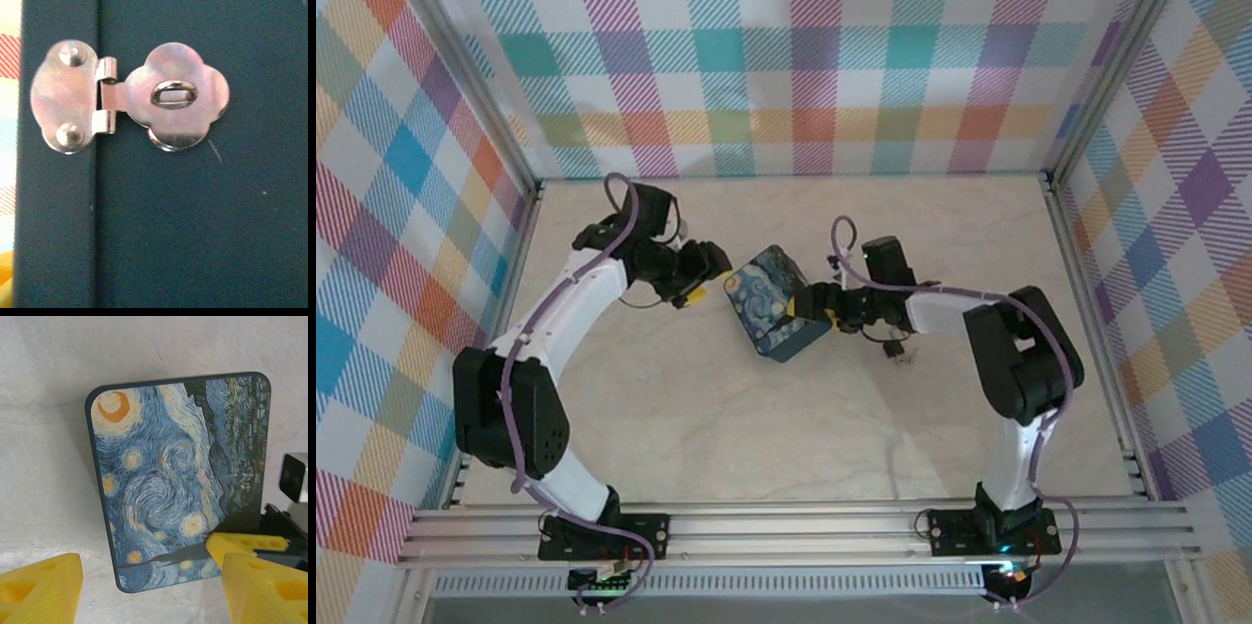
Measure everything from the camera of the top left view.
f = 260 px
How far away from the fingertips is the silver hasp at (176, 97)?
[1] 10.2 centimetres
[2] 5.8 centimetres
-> 2
